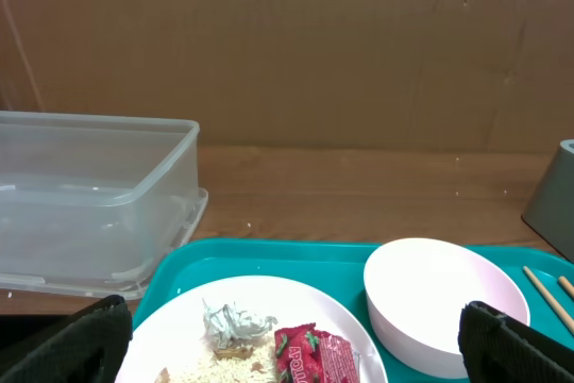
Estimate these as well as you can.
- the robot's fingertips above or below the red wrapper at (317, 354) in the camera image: above
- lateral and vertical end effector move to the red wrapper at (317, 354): right by 1.4 cm, then down by 12.1 cm
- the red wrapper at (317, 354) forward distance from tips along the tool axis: 8.4 cm
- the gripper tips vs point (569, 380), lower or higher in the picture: higher
